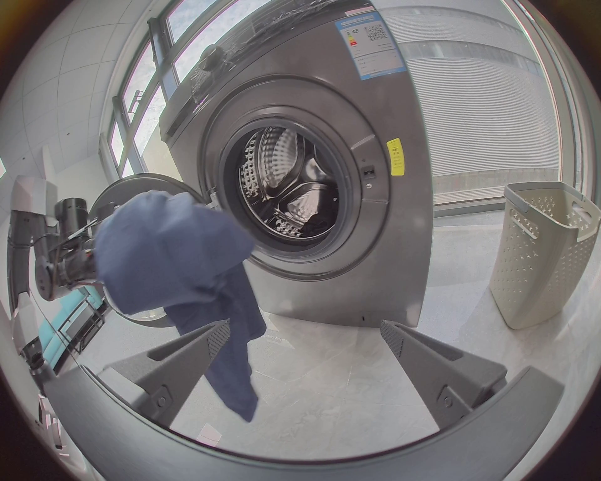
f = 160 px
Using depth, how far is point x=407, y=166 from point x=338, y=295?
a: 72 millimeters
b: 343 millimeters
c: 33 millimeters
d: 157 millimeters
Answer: b
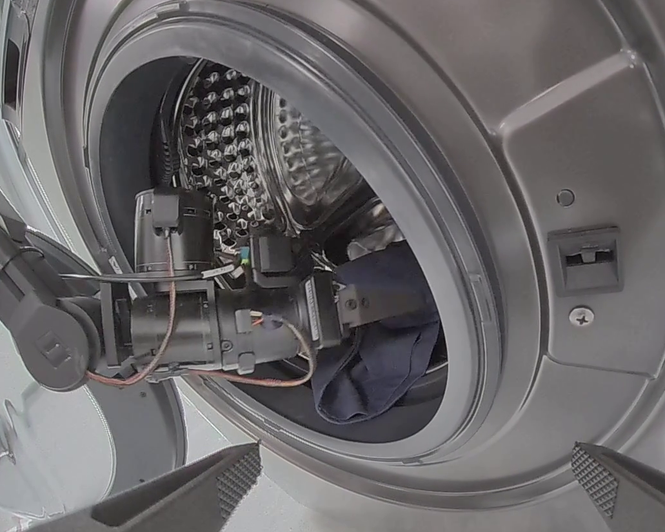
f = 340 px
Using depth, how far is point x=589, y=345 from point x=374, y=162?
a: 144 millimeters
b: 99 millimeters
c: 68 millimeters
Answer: b
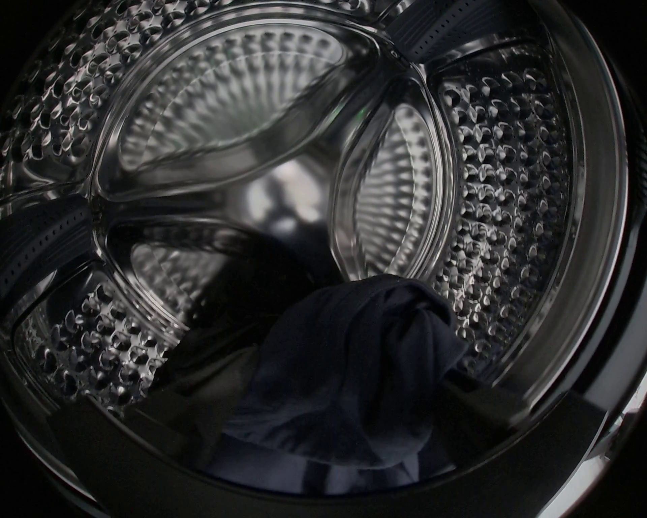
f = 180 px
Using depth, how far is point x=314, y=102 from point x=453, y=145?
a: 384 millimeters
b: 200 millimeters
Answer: b
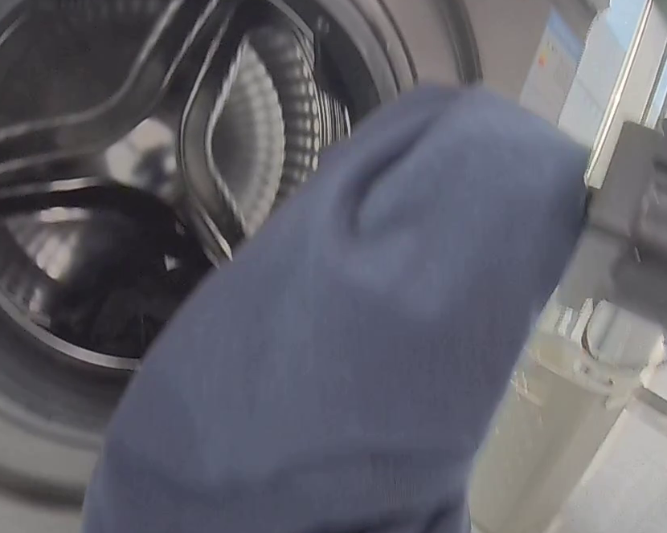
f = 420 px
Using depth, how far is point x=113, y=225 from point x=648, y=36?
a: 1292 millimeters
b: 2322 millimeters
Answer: b
